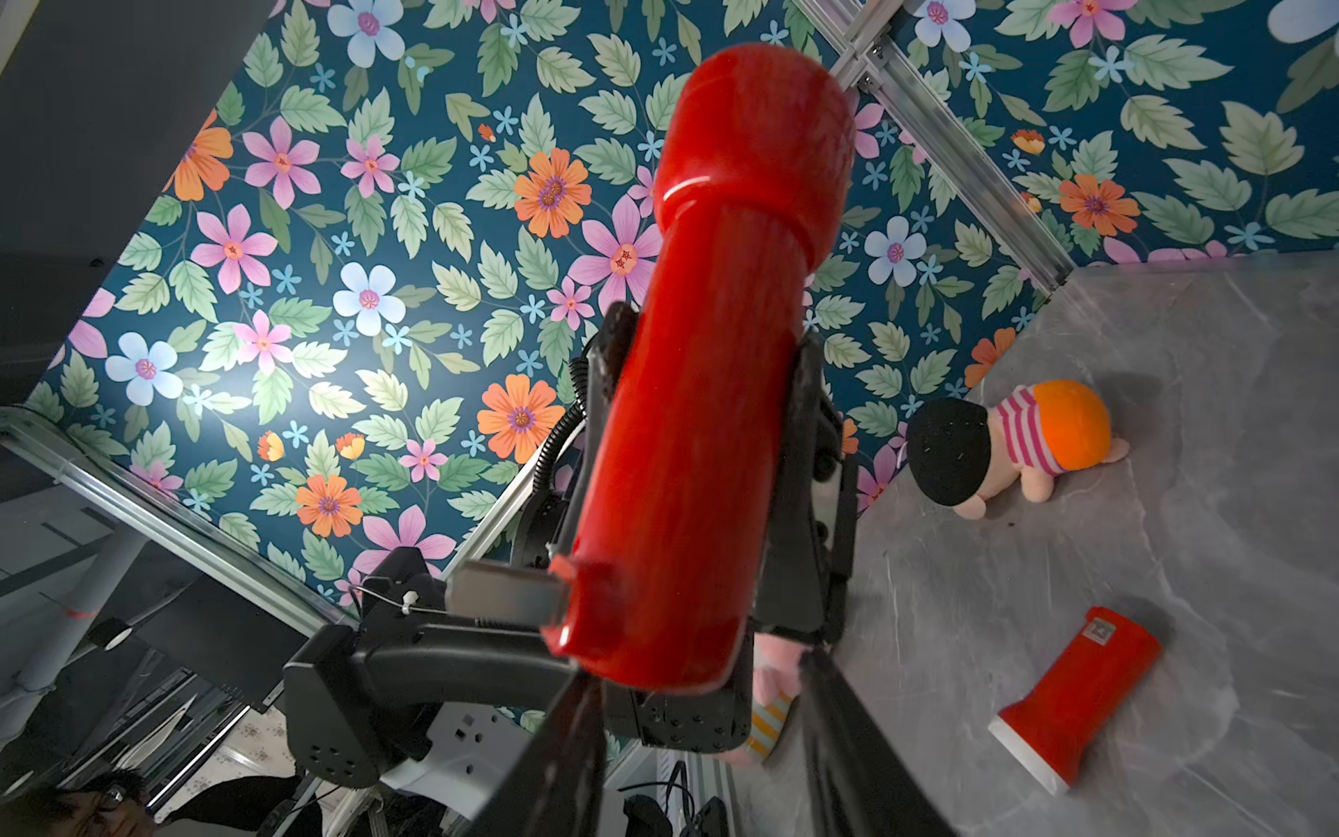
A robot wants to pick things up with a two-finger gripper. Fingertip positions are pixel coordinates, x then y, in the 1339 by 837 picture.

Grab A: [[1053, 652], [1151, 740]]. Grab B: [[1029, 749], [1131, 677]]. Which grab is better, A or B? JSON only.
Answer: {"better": "A", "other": "too_narrow"}

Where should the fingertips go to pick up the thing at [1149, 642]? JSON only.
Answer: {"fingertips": [[1022, 681], [1149, 756]]}

